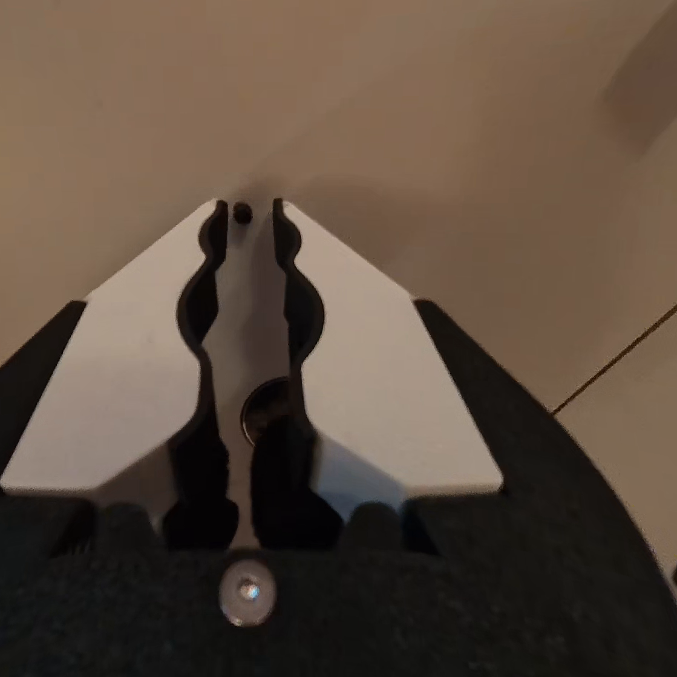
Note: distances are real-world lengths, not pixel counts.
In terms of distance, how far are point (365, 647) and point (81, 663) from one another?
2.6 cm

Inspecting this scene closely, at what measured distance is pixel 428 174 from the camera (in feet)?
0.527

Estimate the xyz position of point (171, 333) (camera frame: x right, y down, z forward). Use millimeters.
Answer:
(-30, -1, 84)

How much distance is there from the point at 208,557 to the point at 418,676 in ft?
0.073

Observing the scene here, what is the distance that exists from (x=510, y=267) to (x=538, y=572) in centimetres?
13.4

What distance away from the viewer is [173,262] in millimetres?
100

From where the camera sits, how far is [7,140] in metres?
0.125

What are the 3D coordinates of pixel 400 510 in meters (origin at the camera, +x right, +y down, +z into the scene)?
(0.007, 0.021, 0.069)

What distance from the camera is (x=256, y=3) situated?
0.126 metres

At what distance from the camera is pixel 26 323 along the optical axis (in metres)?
0.151

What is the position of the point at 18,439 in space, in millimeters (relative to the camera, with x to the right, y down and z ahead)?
(-46, 14, 66)

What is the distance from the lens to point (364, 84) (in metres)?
0.144

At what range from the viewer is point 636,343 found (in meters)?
0.208

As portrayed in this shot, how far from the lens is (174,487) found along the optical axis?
0.240 ft

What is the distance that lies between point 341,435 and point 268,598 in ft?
0.078

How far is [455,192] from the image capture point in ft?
0.543
